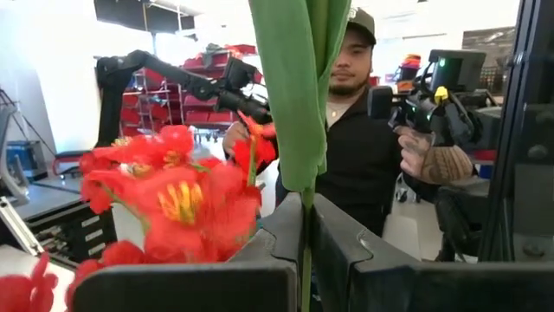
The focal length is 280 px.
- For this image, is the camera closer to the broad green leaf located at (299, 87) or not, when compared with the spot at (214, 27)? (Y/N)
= Y
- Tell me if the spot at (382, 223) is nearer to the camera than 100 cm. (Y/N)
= Y
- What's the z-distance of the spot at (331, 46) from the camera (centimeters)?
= 8.8
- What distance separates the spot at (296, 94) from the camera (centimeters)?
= 8.5
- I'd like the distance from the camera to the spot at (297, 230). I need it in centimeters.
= 7.4
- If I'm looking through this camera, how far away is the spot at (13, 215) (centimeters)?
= 60.0
